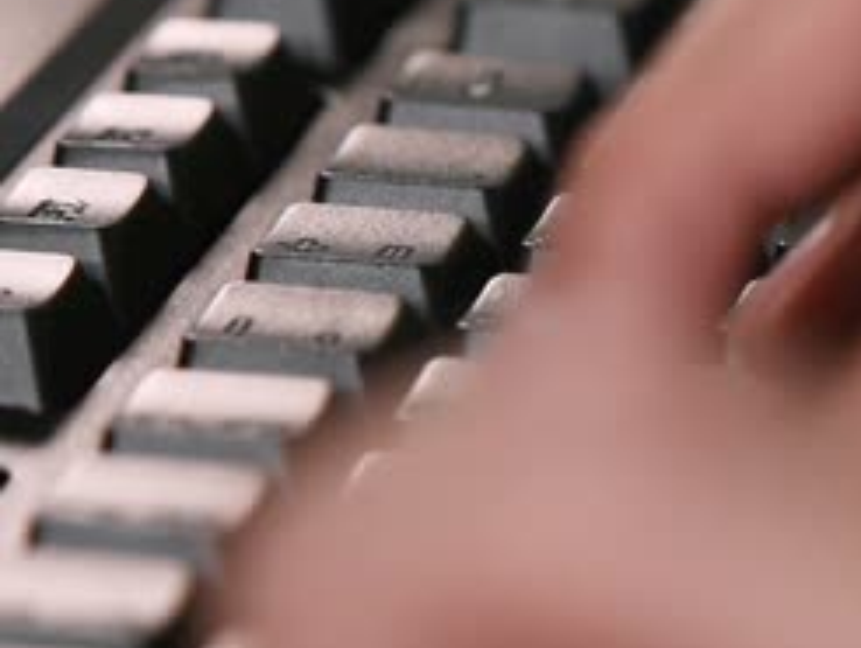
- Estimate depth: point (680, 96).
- Approximately 31.2 cm.
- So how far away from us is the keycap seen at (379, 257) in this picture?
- It's 33.9 cm away.
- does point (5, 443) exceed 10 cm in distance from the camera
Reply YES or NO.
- YES
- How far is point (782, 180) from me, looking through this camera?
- Around 31.2 cm.
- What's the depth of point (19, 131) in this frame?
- About 35.6 cm.
